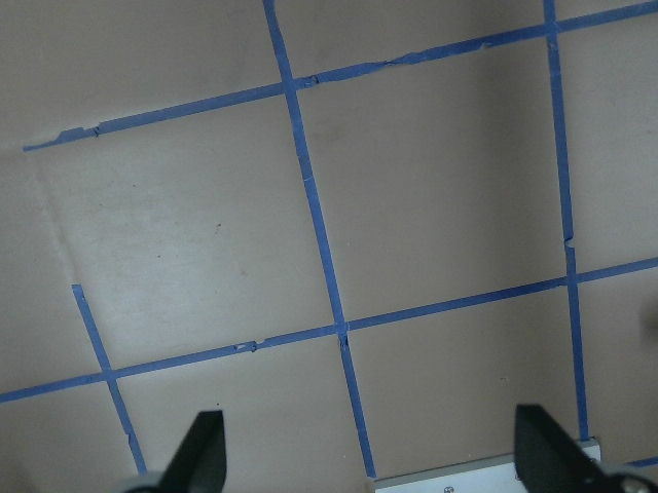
Operator: Between pixel (416, 341) and pixel (425, 71), which is nearer the lens?
Robot: pixel (425, 71)
Operator: Tell me the distance from the camera to pixel (247, 228). (in cm) Roughly is fine.
Robot: roughly 46 cm
Operator: Tell me the distance from the viewpoint to pixel (14, 71). (in cm) Roughly is fine.
Robot: roughly 42 cm
Operator: the depth at pixel (123, 448) in cm? Roughly is fine.
Robot: roughly 52 cm
Operator: How far is pixel (523, 261) from me, looking through this camera in cm? Roughly is fine.
Robot: roughly 48 cm
Operator: How long would a straight line from pixel (416, 341) to pixel (123, 448) be in cm? Roughly is fine.
Robot: roughly 34 cm
Operator: I'm checking: pixel (78, 86) further than 20 cm from the camera? Answer yes or no.
Robot: yes
